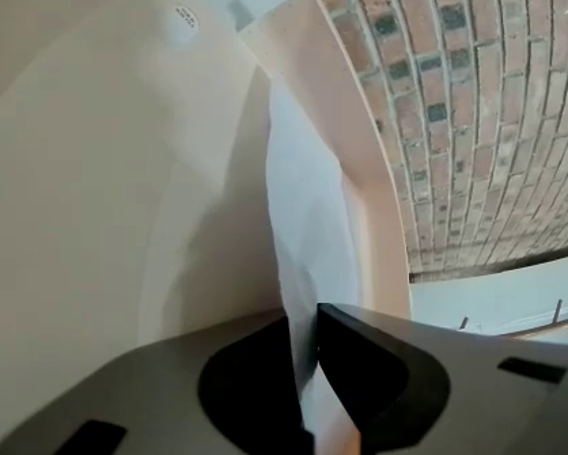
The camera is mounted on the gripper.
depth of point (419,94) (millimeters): 292
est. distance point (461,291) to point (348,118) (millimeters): 1195
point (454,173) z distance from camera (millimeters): 415
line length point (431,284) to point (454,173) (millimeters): 788
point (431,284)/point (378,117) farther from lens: point (431,284)
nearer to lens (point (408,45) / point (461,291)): point (408,45)
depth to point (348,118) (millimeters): 136
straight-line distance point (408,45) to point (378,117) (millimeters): 156
